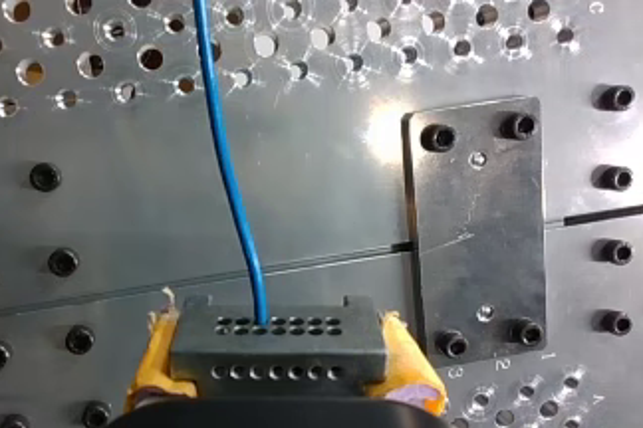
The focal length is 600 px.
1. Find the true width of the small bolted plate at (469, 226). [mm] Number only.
51
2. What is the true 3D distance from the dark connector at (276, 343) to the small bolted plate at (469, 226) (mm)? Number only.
140
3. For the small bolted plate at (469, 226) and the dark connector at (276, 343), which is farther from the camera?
small bolted plate
